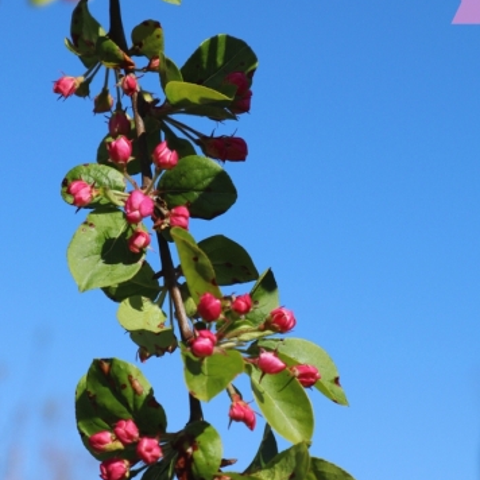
What's the distance to the glossy green leaf at x=116, y=398 from the camera position, in centimeters? No need to be exact. Spell it out.
Fifty-one centimetres
how far the pink flower bud at x=225, y=148 from the glossy green leaf at x=116, y=398
(in centimeters) No need to be exact. Spell it out.
Eleven centimetres
What is the depth value of the pink flower bud at x=225, y=148, in centimeters? No need to be exact. Spell it out.
Fifty-six centimetres
What's the z-distance of point x=157, y=343 from the camera, in centimeters? No need to be exact. Spell it out.
Fifty-three centimetres
Estimate depth: point x=285, y=463. (in centimeters) No need to be exact. Spell it out.
Forty-nine centimetres
What is the depth value of point x=144, y=155, in centimeters? No need to be exact. Spell it out.
Fifty-five centimetres
